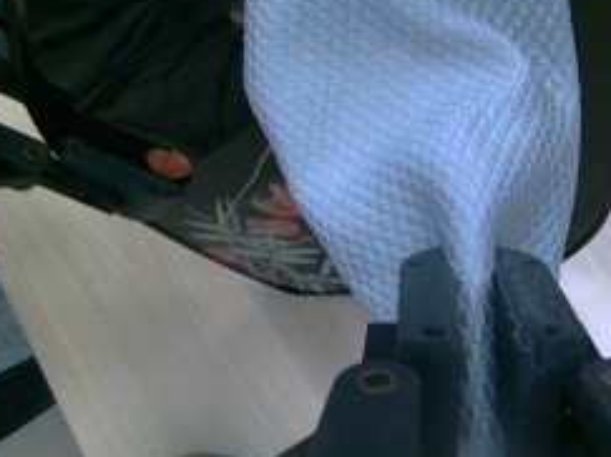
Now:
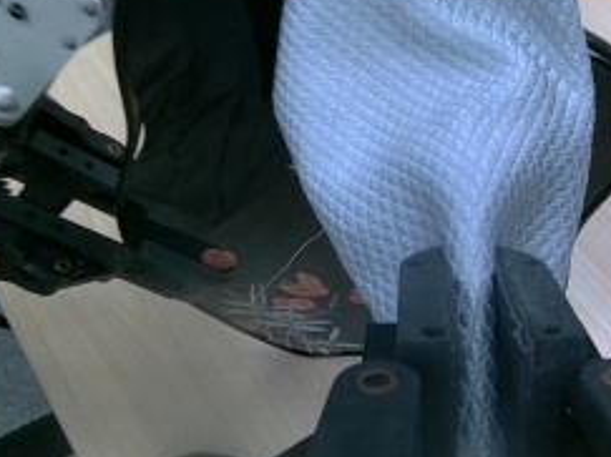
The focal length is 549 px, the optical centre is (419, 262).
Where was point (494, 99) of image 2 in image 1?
moved
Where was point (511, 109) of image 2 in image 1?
moved
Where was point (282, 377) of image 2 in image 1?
[286, 320]
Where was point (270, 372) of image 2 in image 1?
[272, 314]
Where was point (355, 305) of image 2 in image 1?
hidden
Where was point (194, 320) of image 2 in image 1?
[188, 252]
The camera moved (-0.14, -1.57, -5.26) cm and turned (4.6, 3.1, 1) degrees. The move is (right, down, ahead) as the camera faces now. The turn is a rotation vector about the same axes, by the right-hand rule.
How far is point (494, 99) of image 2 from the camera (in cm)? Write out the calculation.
Match in image 1: it moved, so can't triangulate
Estimated depth ≈ 9.7 cm
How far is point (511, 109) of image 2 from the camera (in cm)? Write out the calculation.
Match in image 1: it moved, so can't triangulate
Estimated depth ≈ 9.5 cm
